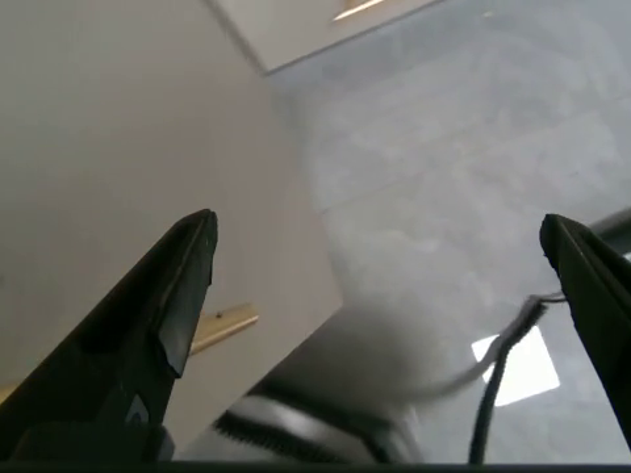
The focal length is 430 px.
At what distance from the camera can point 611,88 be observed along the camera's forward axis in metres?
0.68

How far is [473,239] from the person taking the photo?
0.72 meters

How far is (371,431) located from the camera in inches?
22.42

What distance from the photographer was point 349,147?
76.7 cm

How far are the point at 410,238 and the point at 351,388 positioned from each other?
28.5 cm

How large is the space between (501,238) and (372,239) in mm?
221

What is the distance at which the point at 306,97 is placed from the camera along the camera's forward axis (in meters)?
0.79

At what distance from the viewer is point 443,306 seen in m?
0.73

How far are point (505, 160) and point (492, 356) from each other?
0.34 meters

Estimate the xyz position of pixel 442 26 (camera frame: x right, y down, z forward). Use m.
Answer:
(0.224, -0.370, 0.739)

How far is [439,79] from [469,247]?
300mm

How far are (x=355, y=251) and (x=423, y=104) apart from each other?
0.937ft

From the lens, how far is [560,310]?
69.7 cm

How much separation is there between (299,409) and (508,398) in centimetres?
39.9

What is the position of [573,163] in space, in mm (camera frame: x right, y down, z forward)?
(436, -124, 690)

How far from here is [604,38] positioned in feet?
2.25

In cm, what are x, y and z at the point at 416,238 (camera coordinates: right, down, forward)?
(17.6, 0.3, 74.0)

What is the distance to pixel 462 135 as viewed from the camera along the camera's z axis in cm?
72.7
